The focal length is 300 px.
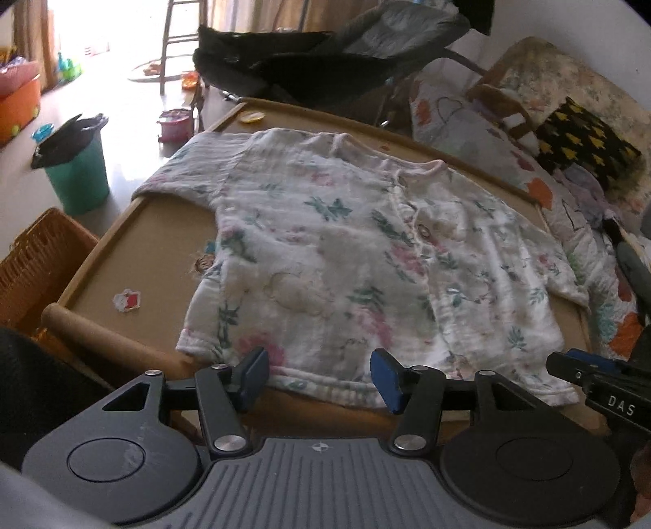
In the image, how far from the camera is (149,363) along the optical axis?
146 millimetres

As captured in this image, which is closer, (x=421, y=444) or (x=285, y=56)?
(x=421, y=444)

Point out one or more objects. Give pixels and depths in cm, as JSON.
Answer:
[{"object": "low brown table", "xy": [163, 232], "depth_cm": 21.1}, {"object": "flowery shirt", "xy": [346, 261], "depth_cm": 21.6}]

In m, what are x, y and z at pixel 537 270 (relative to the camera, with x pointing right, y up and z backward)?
(0.228, 0.013, -0.264)

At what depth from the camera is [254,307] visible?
0.17 meters

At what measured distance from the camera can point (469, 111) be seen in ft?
2.73

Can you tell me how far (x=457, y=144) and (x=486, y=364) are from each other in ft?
2.92

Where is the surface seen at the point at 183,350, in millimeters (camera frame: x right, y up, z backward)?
(-73, -36, -148)

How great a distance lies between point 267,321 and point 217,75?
0.67 metres

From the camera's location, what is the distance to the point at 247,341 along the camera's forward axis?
16.0 cm

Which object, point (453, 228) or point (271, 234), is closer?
point (271, 234)

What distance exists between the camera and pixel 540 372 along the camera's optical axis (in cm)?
20.0

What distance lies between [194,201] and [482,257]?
0.866ft

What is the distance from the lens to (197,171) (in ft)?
0.81

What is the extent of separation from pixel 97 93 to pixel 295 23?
160.8cm

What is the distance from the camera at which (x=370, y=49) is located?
81.7cm

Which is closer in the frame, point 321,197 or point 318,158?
point 321,197

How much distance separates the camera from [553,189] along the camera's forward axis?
0.65m
